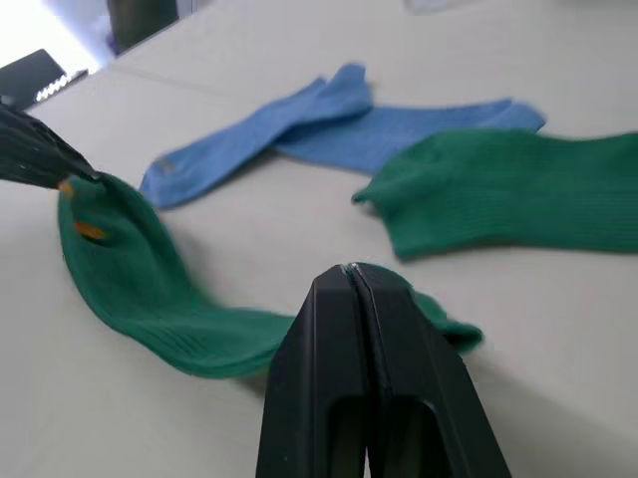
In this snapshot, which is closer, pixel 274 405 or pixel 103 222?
pixel 274 405

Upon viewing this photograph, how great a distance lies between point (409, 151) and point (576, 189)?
0.091 meters

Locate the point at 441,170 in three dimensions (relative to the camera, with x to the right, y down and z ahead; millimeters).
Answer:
(67, -37, 216)

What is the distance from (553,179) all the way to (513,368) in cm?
10.4

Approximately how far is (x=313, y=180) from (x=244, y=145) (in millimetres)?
68

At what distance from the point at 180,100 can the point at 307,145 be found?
0.219 metres

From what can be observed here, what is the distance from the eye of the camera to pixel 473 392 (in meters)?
0.061

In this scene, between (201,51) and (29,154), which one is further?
(201,51)

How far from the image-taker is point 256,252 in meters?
0.236

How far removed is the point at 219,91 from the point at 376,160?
23.8 centimetres

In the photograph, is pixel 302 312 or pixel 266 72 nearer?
pixel 302 312

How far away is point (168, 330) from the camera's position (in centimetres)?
15.7

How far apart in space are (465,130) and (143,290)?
20.1cm

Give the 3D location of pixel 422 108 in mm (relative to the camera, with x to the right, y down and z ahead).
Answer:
(74, -94, 281)

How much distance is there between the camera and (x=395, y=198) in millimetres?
213

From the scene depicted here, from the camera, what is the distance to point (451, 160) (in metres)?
0.219

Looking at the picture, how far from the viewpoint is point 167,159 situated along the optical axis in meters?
0.334

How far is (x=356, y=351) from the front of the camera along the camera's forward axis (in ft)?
0.206

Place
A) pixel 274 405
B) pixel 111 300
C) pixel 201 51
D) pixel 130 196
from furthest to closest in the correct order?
pixel 201 51, pixel 130 196, pixel 111 300, pixel 274 405

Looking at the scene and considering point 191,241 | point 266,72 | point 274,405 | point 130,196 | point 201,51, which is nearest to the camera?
point 274,405

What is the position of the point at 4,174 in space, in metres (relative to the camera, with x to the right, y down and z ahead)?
(-0.163, -0.033, 0.198)

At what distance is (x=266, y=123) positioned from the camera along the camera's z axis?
30.4 cm

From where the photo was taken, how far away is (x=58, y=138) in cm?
20.9
